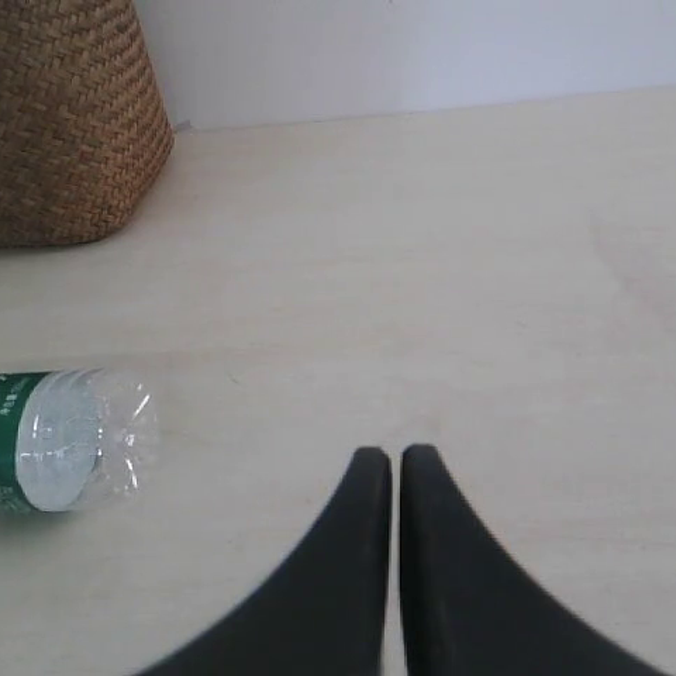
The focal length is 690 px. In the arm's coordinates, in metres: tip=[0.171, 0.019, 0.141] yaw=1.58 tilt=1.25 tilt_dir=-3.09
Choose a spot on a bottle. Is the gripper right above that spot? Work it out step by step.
Bottle: at (45, 442)
Spot straight below the gripper: below the image
Offset right in the image ≈ -0.150 m
Offset up in the image ≈ 0.106 m
Image right, in the arm's axes = (cos(yaw), sin(yaw)) = (cos(1.58), sin(1.58)) = (-0.009, 1.000)
Image up, in the arm's axes = (-sin(yaw), cos(yaw)) = (-1.000, -0.009)
Move = offset right * image right + offset up * image up = -0.150 * (-0.009, 1.000) + 0.106 * (-1.000, -0.009) = (-0.105, -0.151) m
Target = tip + move = (0.171, 0.019) + (-0.105, -0.151) = (0.066, -0.132) m
Distance to move = sqrt((-0.105)^2 + (-0.151)^2) = 0.184 m
Lined up (within 0.02 m)? 0.184 >= 0.02, so no
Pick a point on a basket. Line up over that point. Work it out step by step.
Basket: at (64, 134)
Spot straight below the gripper: below the image
Offset right in the image ≈ -0.218 m
Offset up in the image ≈ 0.335 m
Image right, in the arm's axes = (cos(yaw), sin(yaw)) = (cos(1.58), sin(1.58)) = (-0.009, 1.000)
Image up, in the arm's axes = (-sin(yaw), cos(yaw)) = (-1.000, -0.009)
Move = offset right * image right + offset up * image up = -0.218 * (-0.009, 1.000) + 0.335 * (-1.000, -0.009) = (-0.333, -0.221) m
Target = tip + move = (0.171, 0.019) + (-0.333, -0.221) = (-0.162, -0.202) m
Distance to move = sqrt((-0.333)^2 + (-0.221)^2) = 0.400 m
Lined up already (within 0.02 m)? 0.400 >= 0.02, so no
